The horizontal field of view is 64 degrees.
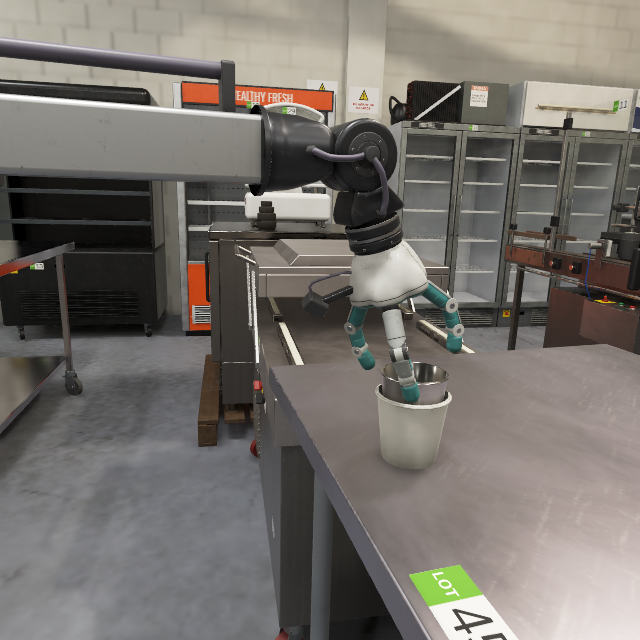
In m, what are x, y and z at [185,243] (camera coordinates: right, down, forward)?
(-1.109, -0.631, 4.180)

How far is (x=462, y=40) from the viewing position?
5.062 metres

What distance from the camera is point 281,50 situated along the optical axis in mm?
4789

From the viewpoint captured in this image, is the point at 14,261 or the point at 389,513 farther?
the point at 14,261

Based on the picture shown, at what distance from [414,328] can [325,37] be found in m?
4.114

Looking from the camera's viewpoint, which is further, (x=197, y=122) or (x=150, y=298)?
(x=150, y=298)

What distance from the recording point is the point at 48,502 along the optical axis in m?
2.025

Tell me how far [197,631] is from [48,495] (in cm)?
99.8

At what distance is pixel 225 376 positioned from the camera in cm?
250.9

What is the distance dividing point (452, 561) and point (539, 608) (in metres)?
0.077

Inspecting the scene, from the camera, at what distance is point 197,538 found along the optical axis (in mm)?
1838

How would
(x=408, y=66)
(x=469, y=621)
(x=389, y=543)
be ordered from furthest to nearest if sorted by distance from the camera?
(x=408, y=66) → (x=389, y=543) → (x=469, y=621)

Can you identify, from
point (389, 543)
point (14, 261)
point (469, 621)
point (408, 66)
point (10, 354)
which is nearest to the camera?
point (469, 621)

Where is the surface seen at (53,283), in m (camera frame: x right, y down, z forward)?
(-2.142, -0.293, 4.075)

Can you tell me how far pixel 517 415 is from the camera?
2.533ft

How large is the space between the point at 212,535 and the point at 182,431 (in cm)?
89.0

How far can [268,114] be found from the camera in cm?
46.7

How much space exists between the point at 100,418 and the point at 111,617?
57.64 inches

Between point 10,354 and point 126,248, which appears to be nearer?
point 10,354

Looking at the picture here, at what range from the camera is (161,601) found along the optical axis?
5.087ft

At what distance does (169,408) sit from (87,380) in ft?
2.548

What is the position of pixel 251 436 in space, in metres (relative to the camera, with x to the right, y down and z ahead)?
(-0.355, 0.603, 2.624)

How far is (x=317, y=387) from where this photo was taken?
86.3 cm
